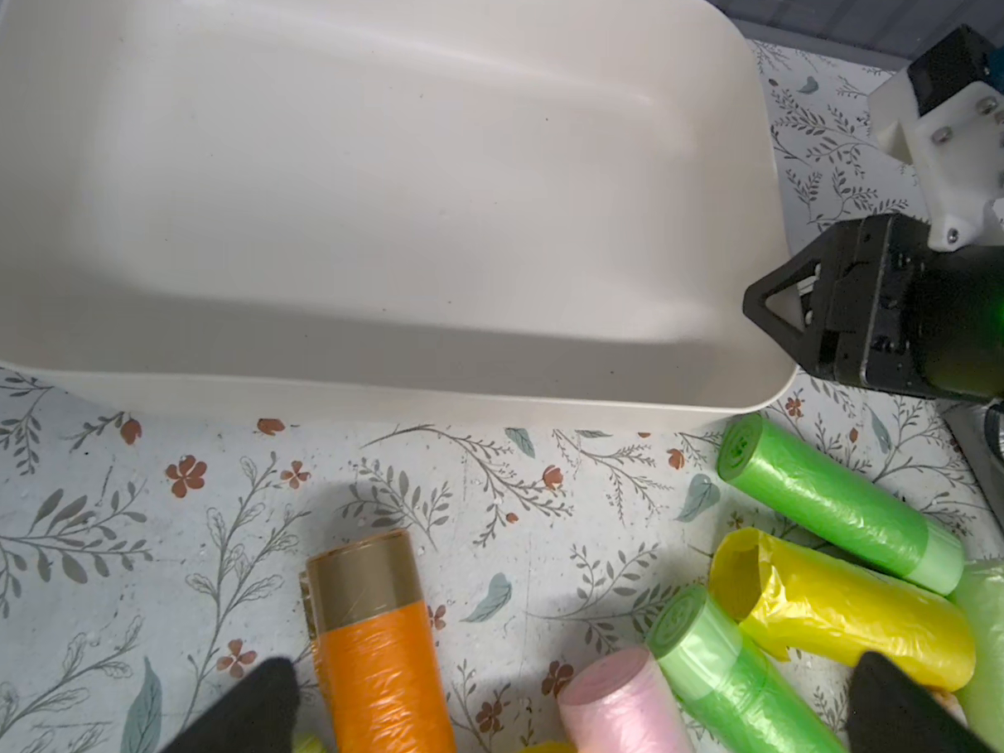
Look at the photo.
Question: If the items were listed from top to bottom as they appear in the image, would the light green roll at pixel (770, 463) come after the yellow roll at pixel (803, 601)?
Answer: no

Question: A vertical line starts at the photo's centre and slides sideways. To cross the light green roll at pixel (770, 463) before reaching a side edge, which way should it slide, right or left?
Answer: right

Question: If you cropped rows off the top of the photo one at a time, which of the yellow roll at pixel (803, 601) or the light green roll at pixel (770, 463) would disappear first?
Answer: the light green roll

